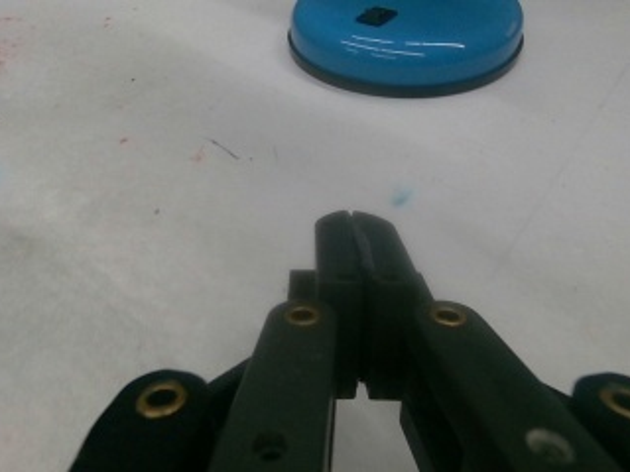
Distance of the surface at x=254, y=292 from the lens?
about 0.148 m

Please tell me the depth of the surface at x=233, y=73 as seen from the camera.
about 0.256 m

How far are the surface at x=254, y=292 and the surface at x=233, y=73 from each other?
about 0.161 m

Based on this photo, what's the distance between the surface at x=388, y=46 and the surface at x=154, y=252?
about 0.156 m

